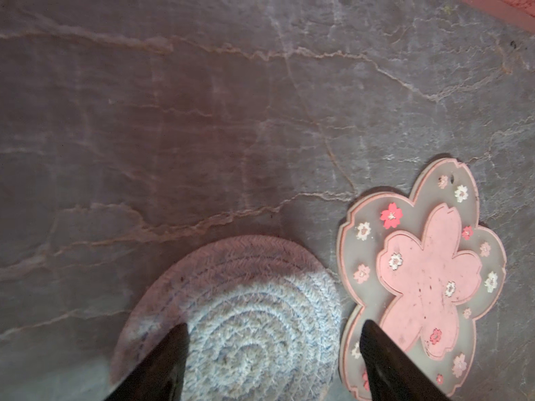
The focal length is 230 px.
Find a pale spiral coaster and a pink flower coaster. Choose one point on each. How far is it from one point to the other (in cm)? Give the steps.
Pale spiral coaster: at (251, 290), depth ≈ 10.6 cm
Pink flower coaster: at (422, 270), depth ≈ 14.8 cm
Offset across the image ≈ 10.6 cm
Depth offset = 14.8 − 10.6 = 4.2 cm
Total distance = √(offset across the image² + depth offset²) = √(10.6² + 4.2²) = 11.4 cm
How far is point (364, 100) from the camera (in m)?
0.129
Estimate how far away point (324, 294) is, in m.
0.120
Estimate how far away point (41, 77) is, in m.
0.081
